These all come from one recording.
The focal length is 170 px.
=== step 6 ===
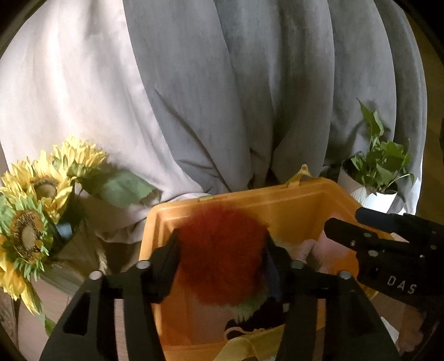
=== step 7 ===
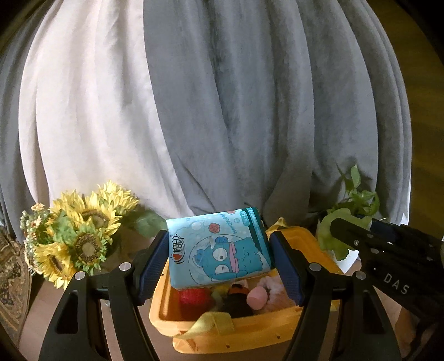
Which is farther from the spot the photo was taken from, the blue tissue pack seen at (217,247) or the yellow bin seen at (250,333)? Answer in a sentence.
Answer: The farther one is the yellow bin.
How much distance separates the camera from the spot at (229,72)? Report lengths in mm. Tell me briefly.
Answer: Roughly 272 mm from the viewpoint.
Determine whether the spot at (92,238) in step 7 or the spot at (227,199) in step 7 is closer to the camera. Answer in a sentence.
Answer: The nearer one is the spot at (92,238) in step 7.
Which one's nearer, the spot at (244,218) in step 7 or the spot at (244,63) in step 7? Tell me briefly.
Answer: the spot at (244,218) in step 7
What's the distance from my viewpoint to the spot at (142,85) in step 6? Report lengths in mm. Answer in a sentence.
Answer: That's 247 mm.
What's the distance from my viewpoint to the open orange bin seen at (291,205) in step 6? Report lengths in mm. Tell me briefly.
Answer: Close to 245 mm.
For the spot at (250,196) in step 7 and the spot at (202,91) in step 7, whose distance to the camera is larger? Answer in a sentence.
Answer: That's the spot at (250,196) in step 7.
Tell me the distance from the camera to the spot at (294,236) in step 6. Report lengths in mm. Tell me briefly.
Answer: Roughly 283 mm.
